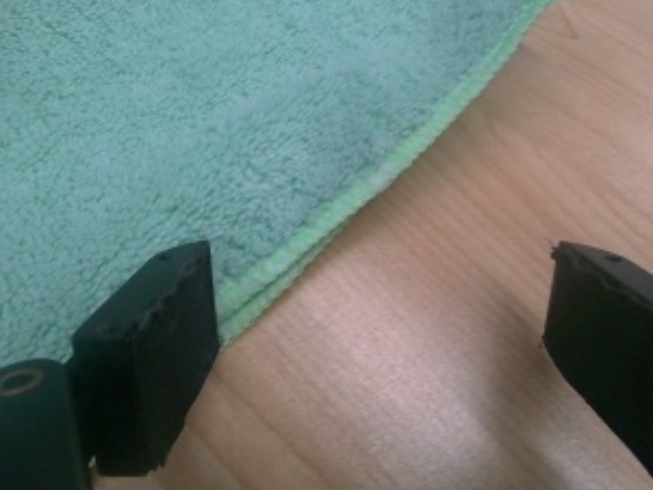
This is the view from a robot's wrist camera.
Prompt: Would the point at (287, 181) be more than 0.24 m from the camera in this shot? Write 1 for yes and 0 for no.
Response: 0

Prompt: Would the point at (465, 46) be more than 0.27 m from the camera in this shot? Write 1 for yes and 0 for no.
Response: 0

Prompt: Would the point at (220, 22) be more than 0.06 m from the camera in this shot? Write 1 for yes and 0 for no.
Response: 1

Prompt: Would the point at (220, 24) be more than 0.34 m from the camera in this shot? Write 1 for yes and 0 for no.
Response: 0

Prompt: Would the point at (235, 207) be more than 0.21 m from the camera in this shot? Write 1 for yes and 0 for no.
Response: 0

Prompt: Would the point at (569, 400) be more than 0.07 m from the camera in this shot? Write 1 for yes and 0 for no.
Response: 1

